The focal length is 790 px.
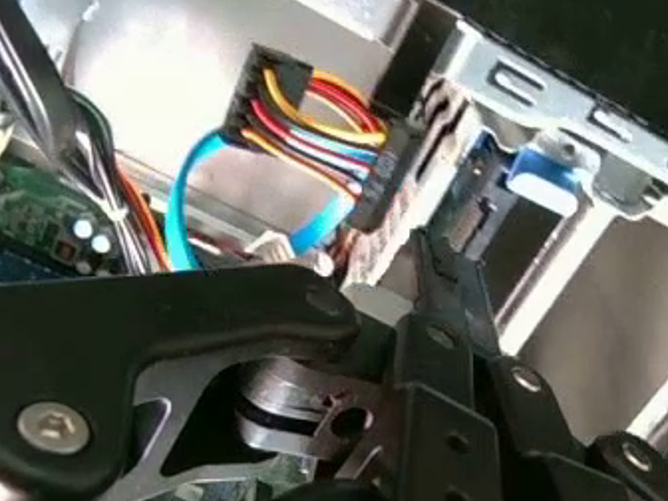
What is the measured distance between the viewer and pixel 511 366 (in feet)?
0.424

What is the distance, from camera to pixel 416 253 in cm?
15.1

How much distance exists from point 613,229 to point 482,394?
0.736 ft

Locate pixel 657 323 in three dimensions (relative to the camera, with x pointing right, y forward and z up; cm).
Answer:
(10.8, 25.7, -2.4)

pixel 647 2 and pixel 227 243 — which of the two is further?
pixel 227 243

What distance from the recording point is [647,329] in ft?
0.856

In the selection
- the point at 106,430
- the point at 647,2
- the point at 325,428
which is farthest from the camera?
the point at 647,2

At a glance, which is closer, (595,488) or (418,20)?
(595,488)

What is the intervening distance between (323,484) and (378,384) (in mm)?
33

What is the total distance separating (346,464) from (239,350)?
0.87 inches

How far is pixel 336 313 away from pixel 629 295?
19.8 cm

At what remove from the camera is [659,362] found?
24.5 centimetres

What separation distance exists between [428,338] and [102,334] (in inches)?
2.12

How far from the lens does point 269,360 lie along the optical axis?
113 millimetres

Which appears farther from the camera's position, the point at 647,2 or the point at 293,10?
the point at 293,10

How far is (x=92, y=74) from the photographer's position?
34.8 cm

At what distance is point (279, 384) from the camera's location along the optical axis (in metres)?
0.115

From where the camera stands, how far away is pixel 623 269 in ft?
0.981

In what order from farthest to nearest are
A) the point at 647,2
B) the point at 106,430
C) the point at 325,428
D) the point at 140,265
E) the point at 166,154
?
the point at 166,154
the point at 140,265
the point at 647,2
the point at 325,428
the point at 106,430

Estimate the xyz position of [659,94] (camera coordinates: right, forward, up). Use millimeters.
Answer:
(67, 163, 32)

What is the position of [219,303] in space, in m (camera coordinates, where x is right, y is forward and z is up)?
(-0.015, 0.103, -0.007)

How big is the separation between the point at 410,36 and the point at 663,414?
0.386 feet

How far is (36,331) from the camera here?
83 millimetres
